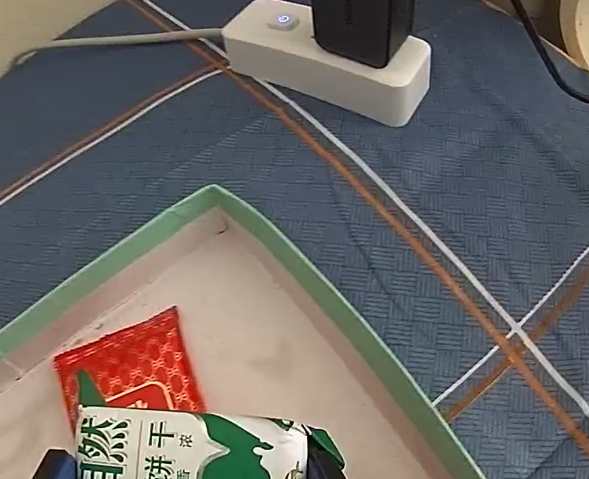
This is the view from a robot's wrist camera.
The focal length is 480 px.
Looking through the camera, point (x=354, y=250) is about 0.21 metres away.
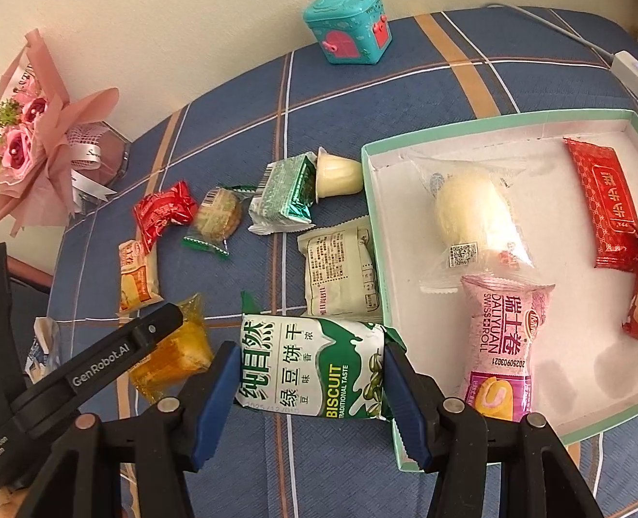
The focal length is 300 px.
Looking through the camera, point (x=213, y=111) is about 0.39 metres away.
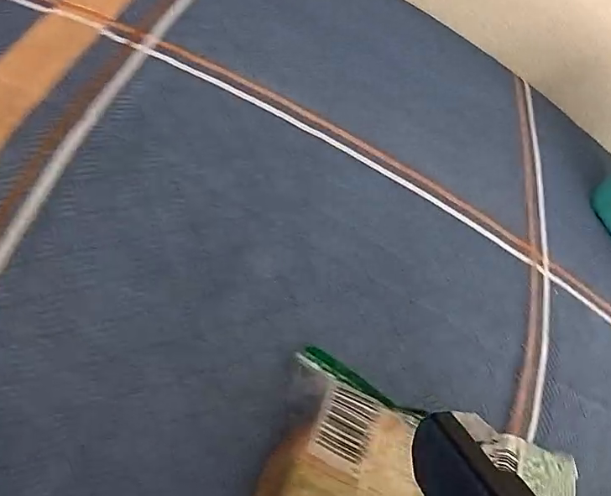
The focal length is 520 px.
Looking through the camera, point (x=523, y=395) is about 0.19 metres away.
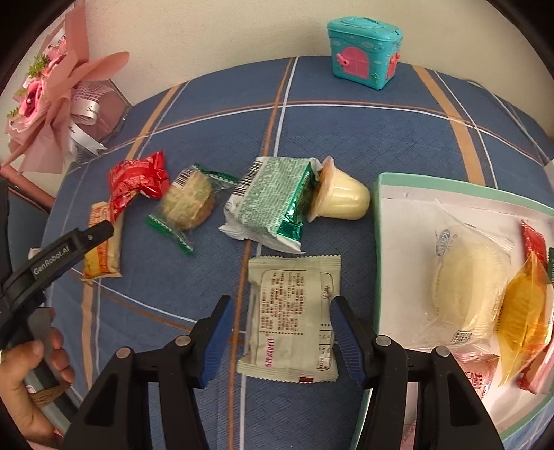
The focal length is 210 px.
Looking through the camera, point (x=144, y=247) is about 0.18 metres away.
